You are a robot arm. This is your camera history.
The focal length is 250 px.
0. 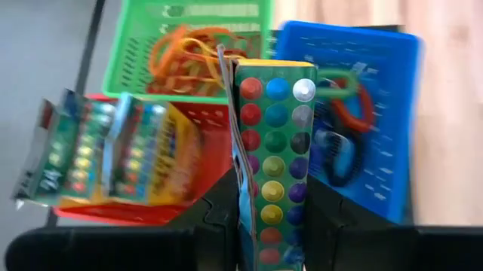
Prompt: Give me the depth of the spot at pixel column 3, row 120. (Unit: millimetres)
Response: 1526 mm

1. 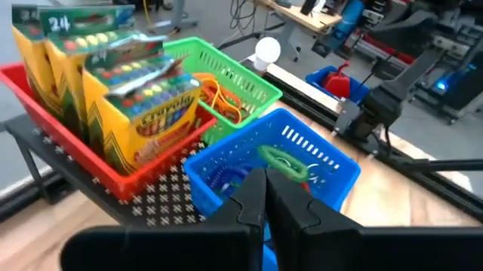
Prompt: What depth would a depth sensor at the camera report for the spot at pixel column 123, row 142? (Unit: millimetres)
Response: 163 mm

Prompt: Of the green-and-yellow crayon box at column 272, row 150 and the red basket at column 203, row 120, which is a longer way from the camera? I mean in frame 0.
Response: the red basket

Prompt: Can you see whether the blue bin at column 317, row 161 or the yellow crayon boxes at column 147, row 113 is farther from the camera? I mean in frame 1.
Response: the blue bin

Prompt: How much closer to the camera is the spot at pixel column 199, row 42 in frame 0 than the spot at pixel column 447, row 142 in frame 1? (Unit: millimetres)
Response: 2629 mm

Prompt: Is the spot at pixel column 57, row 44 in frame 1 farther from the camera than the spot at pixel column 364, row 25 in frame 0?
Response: no

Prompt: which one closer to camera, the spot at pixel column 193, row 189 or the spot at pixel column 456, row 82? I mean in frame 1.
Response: the spot at pixel column 193, row 189

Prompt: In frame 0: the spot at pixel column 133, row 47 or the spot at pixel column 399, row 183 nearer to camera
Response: the spot at pixel column 399, row 183

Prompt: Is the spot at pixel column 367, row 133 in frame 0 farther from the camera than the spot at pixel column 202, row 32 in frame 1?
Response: no

